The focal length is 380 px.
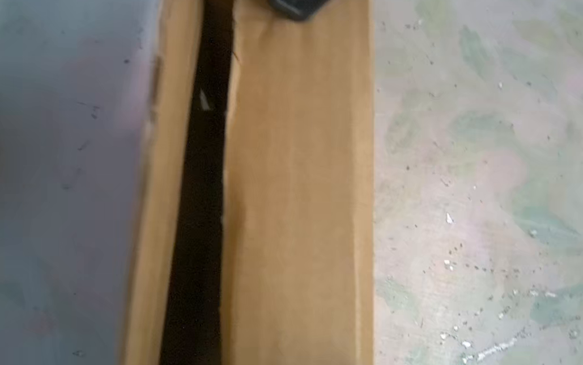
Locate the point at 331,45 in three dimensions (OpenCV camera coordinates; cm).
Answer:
(1.1, -3.9, 11.8)

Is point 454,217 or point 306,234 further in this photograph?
point 454,217

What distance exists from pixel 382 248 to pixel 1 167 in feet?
0.92

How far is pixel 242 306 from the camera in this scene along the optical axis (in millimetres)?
97

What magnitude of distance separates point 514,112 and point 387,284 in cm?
16.5

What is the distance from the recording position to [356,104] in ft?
0.38

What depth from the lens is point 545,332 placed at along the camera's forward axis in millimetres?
290

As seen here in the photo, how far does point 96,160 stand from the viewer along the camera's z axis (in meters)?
0.26

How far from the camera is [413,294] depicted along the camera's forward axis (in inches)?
11.02

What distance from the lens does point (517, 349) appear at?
0.932ft

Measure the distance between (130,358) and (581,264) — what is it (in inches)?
13.27

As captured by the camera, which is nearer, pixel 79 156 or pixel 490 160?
pixel 79 156

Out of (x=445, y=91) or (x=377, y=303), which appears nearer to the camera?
(x=377, y=303)

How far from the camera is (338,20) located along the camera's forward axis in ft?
0.39

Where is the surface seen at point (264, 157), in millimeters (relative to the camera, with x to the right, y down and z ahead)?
(-8, -6, 107)

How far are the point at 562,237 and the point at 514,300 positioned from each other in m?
0.06

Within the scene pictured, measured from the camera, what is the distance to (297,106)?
0.11 m

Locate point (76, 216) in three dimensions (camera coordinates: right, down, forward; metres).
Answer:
(-0.153, 0.023, 0.253)

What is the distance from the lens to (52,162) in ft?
0.85

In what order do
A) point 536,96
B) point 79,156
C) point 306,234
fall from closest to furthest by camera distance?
1. point 306,234
2. point 79,156
3. point 536,96

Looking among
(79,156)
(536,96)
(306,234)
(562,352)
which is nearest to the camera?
(306,234)

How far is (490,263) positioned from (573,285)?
0.06m

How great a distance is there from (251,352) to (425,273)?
21.7 cm
